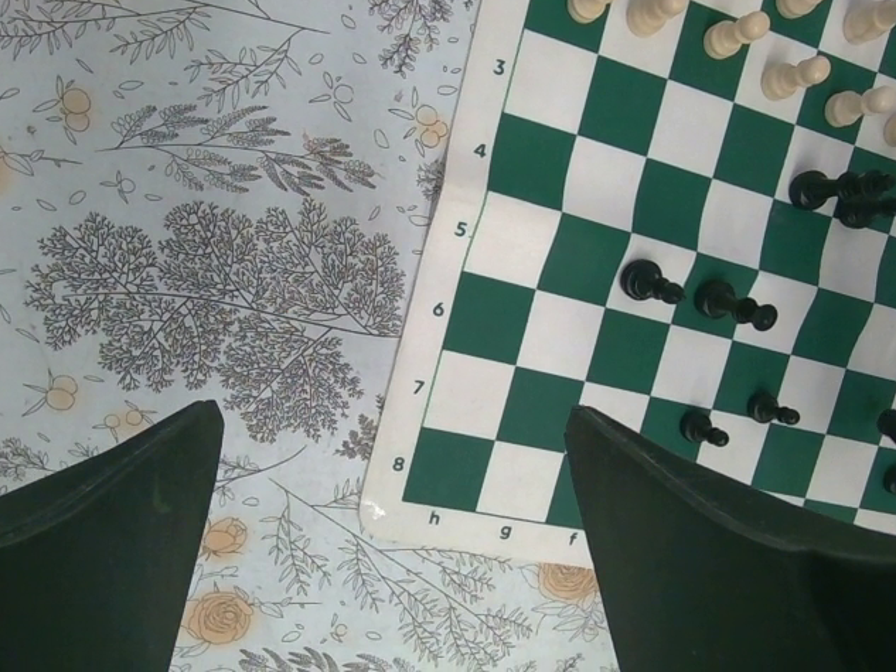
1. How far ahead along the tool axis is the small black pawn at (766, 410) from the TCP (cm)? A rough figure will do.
about 9 centimeters
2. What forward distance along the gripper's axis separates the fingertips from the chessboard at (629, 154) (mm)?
about 167 millimeters
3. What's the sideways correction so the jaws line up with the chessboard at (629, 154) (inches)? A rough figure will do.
right: 4 inches
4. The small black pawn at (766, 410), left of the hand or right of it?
right
